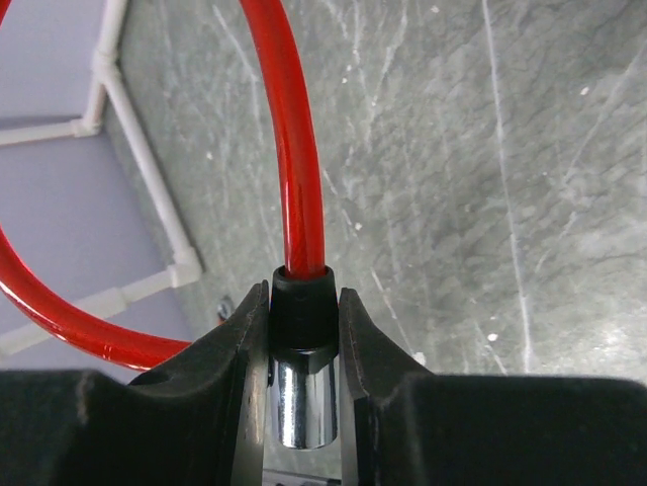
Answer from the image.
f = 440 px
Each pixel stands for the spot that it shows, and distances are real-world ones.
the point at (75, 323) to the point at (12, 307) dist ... 66 cm
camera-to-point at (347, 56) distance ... 34 cm
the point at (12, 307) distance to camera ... 68 cm
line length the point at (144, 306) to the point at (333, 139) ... 55 cm
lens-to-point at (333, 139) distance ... 38 cm
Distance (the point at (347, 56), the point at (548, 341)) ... 25 cm
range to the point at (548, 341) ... 28 cm
